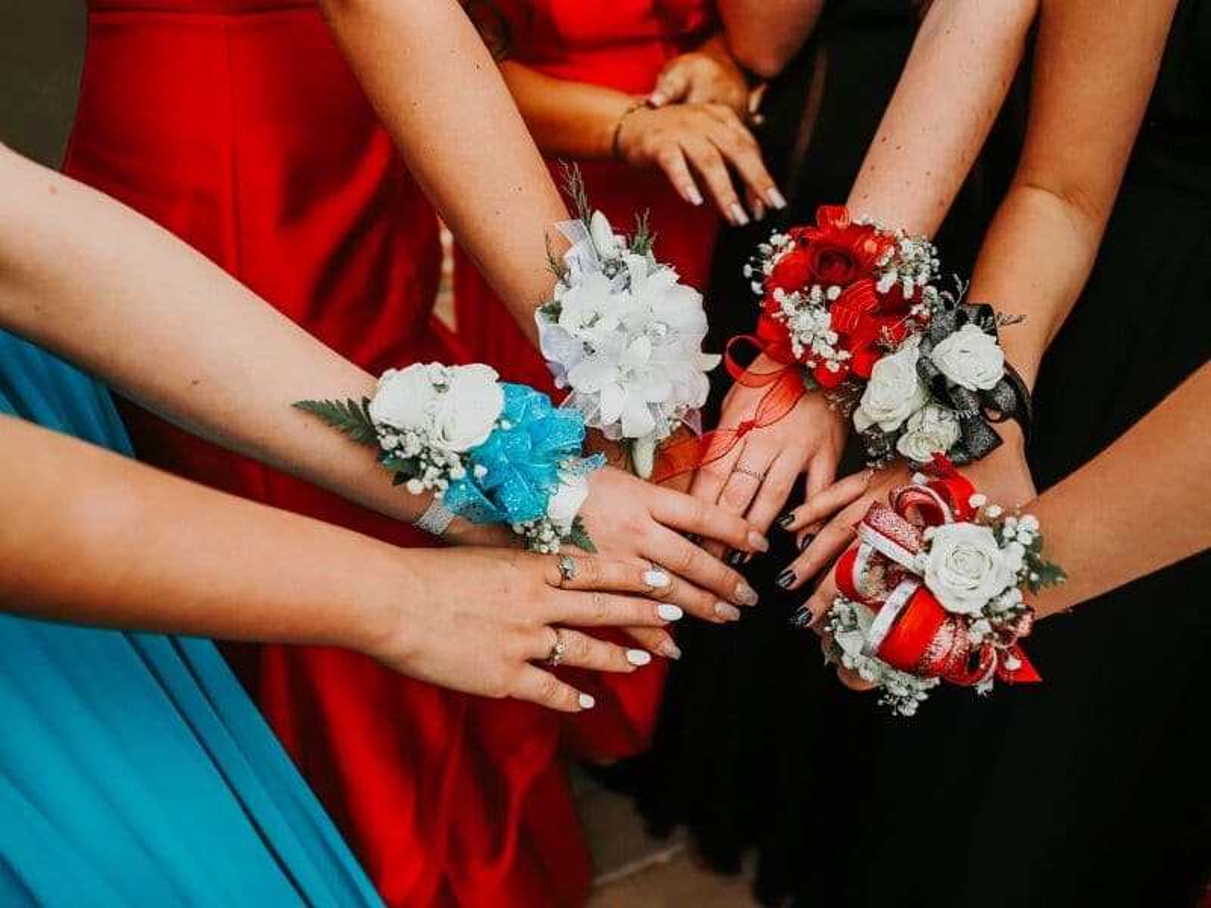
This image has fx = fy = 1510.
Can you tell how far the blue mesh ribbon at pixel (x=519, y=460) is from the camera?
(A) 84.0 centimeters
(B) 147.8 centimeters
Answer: (A)
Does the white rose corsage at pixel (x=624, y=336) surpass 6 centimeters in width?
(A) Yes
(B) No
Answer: (A)
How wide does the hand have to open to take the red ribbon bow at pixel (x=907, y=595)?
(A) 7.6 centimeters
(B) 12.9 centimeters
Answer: (A)
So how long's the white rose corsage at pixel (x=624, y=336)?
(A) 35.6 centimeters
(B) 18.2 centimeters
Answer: (B)
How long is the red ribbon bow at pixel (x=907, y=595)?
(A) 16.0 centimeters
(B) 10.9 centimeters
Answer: (B)
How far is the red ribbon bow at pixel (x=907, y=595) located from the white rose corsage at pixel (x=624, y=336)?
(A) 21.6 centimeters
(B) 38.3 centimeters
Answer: (A)
